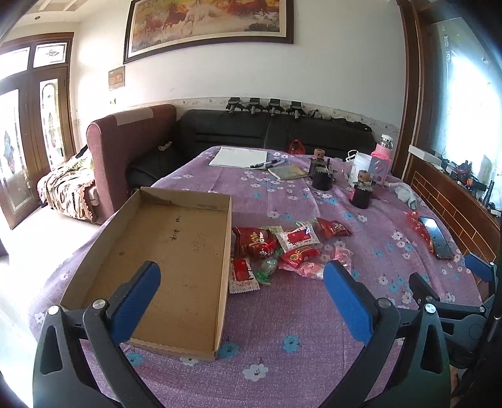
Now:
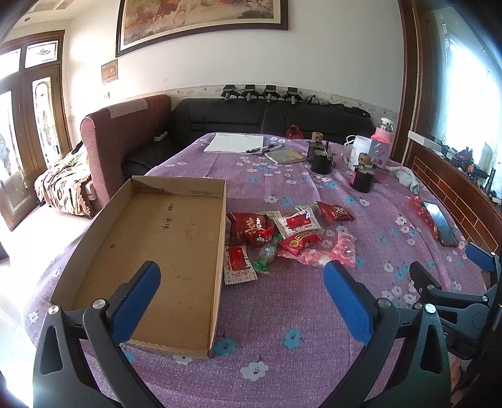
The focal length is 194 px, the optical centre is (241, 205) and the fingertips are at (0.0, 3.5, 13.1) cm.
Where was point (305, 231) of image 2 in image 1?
[304, 245]
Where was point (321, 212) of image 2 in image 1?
[320, 228]
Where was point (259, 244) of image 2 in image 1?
[262, 257]
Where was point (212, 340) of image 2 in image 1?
[218, 343]
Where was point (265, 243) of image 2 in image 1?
[268, 256]
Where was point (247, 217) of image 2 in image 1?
[251, 232]
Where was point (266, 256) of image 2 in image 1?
[268, 268]
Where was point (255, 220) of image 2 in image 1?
[258, 235]
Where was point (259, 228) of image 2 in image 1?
[262, 242]
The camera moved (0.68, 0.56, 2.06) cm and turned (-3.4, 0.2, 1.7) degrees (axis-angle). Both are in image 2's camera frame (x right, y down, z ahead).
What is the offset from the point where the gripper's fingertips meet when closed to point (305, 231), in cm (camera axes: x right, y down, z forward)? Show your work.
In image 1: (304, 245)
Lens distortion: small
With the camera's turn undone = (304, 245) rotated by (3.4, -0.2, -1.7) degrees = (304, 231)
Parallax in x = 304 - 305 = -1 px, too small to triangulate
Depth by eye: about 28.9 cm
Right of the camera: about 9.9 cm
Down from the camera: about 3.9 cm
Offset = (right, down, depth) - fingertips = (9.9, 3.9, 28.9) - (0.0, 3.5, 13.1) = (9.9, 0.4, 15.8) cm
Is that point where the fingertips would close? no
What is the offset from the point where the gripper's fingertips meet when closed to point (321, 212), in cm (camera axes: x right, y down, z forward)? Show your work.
In image 1: (320, 228)
Lens distortion: small
With the camera's turn undone = (320, 228) rotated by (3.4, -0.2, -1.7) degrees = (319, 214)
Parallax in x = 319 - 321 = -2 px, too small to triangulate
Depth by eye: about 34.0 cm
Right of the camera: about 14.9 cm
Down from the camera: about 1.2 cm
Offset = (right, down, depth) - fingertips = (14.9, 1.2, 34.0) - (0.0, 3.5, 13.1) = (14.9, -2.3, 20.9) cm
Is that point where the fingertips would close? no
